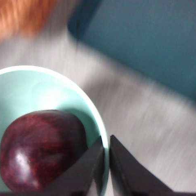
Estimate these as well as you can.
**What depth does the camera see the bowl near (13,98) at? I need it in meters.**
0.148m.

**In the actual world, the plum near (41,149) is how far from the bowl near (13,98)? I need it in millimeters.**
61mm.

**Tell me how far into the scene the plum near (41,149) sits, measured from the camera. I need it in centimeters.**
10.6cm.

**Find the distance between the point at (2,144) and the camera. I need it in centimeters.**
11.7cm.

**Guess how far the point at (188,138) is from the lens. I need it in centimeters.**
18.2cm.

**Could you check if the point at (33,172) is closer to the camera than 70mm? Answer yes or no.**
No.

